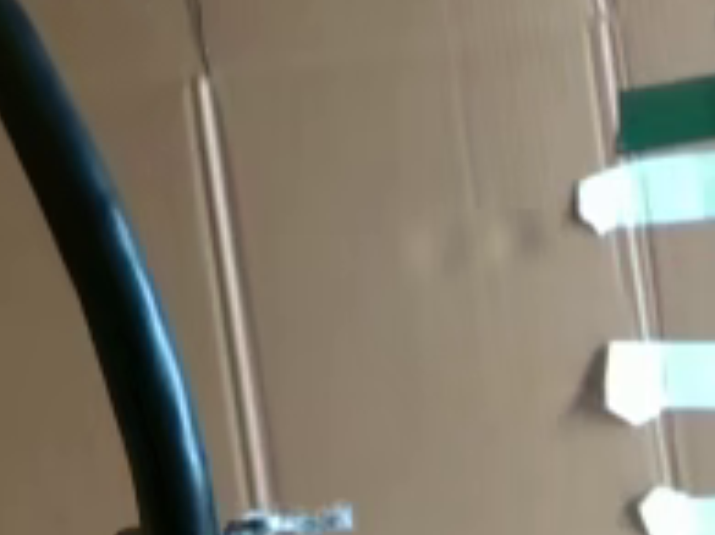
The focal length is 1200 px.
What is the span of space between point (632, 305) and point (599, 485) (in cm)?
13.9

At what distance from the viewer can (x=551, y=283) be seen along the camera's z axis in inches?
36.41

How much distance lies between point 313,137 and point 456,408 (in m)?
0.23

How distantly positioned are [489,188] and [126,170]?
279mm

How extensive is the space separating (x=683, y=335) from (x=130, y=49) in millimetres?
471

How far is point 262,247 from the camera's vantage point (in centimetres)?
92.4

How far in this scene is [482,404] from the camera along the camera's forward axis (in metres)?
0.94

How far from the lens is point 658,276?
36.37 inches

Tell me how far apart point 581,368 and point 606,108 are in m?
0.20

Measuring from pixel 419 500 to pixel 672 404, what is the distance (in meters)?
0.20

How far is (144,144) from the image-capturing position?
0.92 meters

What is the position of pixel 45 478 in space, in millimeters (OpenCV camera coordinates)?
(-252, 169, 952)

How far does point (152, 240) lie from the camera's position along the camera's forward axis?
0.93 metres

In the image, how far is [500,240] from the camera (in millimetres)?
921

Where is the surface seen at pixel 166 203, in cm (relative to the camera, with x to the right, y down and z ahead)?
(-15.1, -5.1, 92.1)

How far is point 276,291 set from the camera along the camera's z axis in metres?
0.93

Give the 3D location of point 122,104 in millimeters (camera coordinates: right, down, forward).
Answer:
(-185, -128, 912)

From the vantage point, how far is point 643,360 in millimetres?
933
